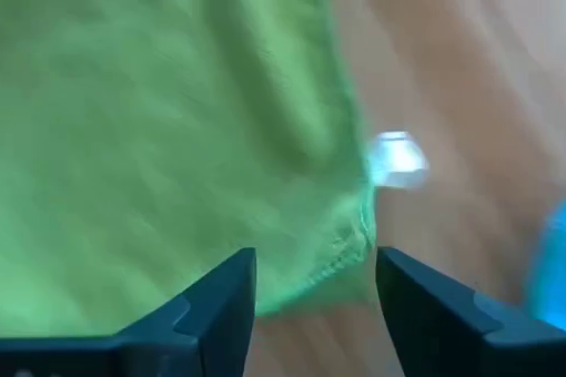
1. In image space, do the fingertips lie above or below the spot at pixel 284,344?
Above
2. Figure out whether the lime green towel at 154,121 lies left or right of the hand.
Left
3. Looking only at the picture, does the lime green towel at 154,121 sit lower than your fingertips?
No
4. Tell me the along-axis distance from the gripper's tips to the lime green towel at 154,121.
8.2cm
